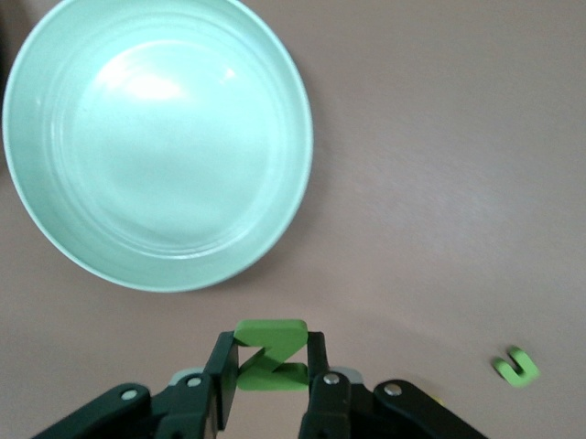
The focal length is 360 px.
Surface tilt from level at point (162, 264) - 35 deg
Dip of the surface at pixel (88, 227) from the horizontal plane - 34 deg
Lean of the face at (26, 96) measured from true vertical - 42 deg
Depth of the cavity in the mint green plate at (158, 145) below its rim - 0.023 m
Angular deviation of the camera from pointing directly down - 8 deg
